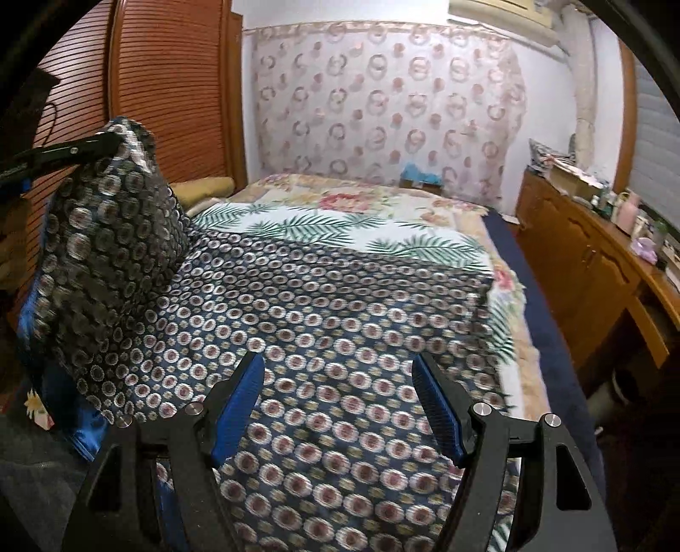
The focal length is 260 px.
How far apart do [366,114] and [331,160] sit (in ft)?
1.625

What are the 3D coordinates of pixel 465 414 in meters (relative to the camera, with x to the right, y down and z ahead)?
(0.042, 0.040, 0.072)

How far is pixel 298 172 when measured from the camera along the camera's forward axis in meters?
2.111

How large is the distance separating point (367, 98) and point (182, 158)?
1460 mm

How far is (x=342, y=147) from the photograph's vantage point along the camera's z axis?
1.900m

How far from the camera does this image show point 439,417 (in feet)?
0.260

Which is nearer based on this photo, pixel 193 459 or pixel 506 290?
pixel 193 459

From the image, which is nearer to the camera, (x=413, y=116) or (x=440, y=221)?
(x=440, y=221)

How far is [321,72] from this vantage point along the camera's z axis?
5.050ft

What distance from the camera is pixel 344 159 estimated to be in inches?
76.88

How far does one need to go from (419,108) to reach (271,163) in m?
1.345

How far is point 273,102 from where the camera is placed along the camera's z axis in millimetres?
1766

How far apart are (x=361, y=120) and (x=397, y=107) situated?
0.992 ft

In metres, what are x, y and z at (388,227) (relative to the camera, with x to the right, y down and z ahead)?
(0.085, -0.106, 0.424)

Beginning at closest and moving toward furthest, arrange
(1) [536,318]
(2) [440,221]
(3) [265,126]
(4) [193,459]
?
(4) [193,459] < (1) [536,318] < (2) [440,221] < (3) [265,126]

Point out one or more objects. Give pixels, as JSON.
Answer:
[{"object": "wooden cabinet", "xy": [595, 272]}, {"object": "bed", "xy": [506, 382]}]

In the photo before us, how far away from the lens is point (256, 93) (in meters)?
1.737

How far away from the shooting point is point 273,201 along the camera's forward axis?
119.8cm
